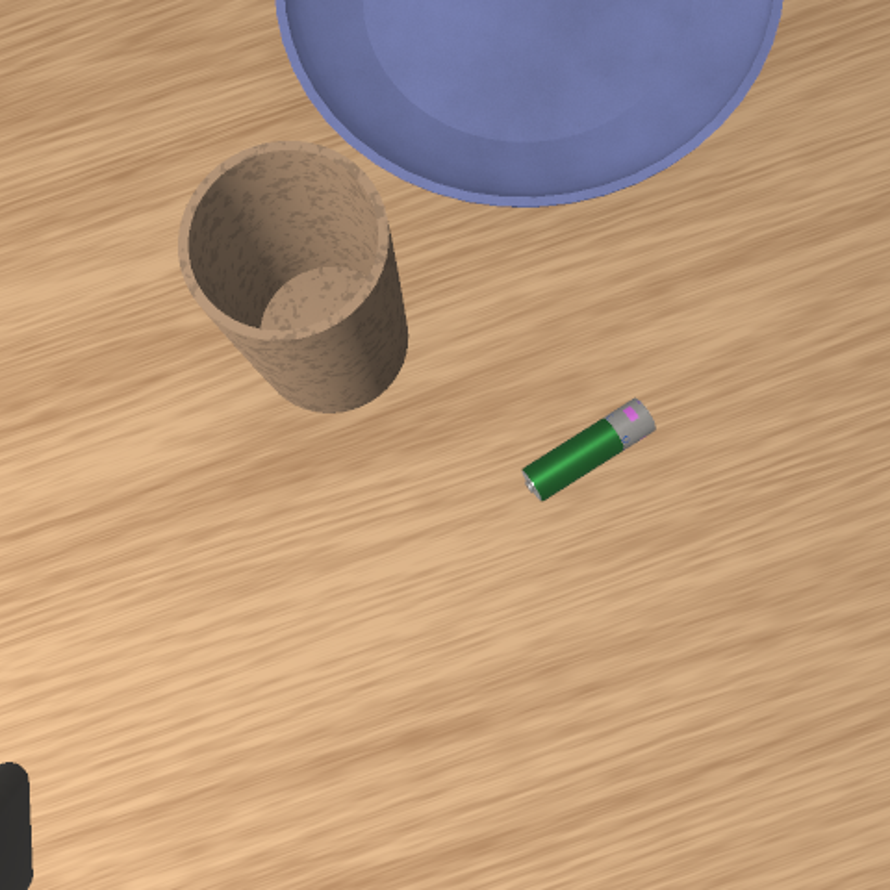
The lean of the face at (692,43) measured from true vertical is 76 degrees.
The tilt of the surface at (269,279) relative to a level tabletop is 88 degrees.
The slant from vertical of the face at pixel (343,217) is 2 degrees.
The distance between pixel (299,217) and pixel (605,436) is 13.4 centimeters.
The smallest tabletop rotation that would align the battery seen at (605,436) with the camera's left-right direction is 32 degrees.
